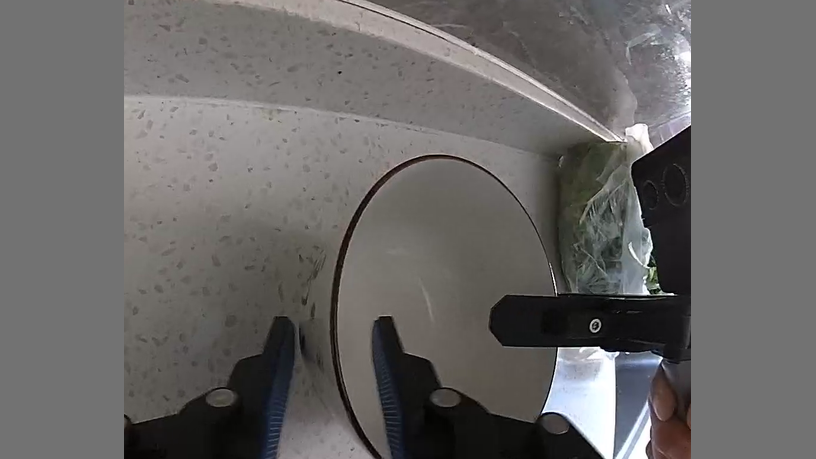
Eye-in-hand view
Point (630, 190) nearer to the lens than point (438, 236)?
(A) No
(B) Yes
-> A
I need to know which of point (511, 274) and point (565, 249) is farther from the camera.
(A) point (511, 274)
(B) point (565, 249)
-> B
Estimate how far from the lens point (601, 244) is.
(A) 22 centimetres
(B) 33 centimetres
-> B
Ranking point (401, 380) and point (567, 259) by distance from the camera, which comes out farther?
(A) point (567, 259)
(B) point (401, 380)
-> A
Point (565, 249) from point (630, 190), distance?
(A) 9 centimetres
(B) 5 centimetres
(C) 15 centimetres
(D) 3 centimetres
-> A
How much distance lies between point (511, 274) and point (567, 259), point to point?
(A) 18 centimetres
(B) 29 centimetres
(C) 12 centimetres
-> A
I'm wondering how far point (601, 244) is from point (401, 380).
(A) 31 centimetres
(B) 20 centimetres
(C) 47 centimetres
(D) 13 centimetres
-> A
